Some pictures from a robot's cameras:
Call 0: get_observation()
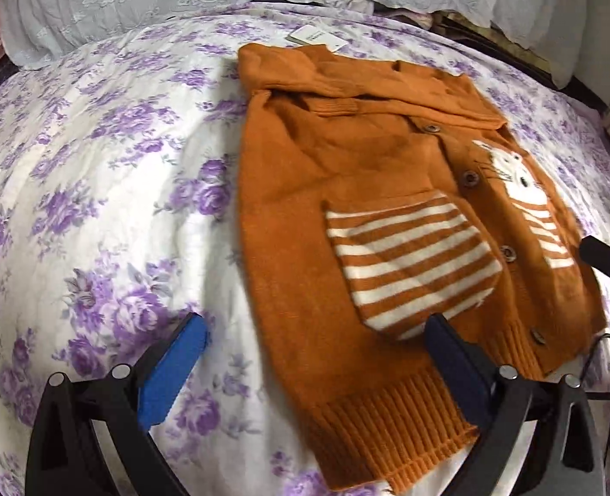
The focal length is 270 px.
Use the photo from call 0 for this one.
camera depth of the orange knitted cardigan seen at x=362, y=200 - 14.2 cm
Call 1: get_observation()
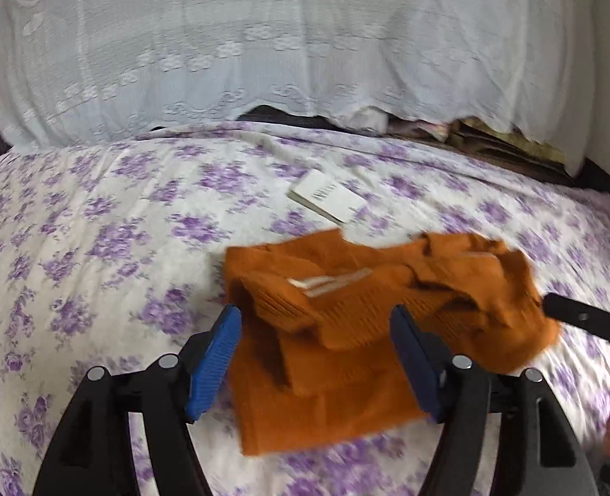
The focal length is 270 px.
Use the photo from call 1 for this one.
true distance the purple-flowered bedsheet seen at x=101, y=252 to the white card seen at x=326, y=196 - 27.0 cm
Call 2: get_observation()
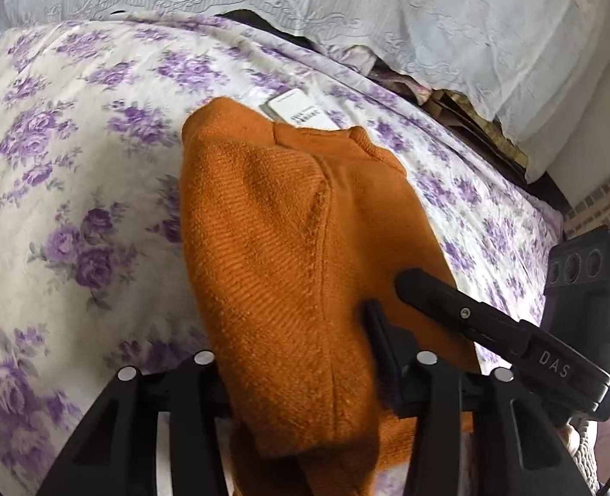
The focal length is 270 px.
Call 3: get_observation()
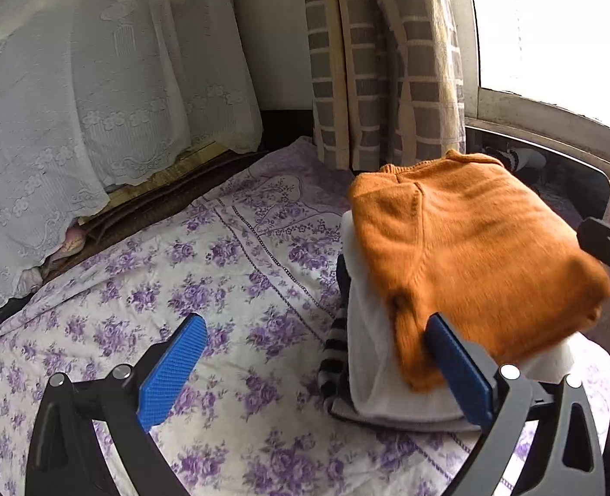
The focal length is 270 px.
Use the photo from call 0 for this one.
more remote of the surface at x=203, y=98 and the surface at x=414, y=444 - the surface at x=203, y=98
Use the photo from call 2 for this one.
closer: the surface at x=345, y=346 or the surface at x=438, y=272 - the surface at x=345, y=346
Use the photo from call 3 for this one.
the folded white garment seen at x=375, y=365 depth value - 12.9 cm
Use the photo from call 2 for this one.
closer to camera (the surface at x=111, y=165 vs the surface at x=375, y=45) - the surface at x=111, y=165
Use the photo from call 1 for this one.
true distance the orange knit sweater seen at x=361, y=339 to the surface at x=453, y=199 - 29.0 cm
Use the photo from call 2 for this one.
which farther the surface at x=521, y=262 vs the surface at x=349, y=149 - the surface at x=521, y=262
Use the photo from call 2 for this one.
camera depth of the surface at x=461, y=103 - 44.4 cm
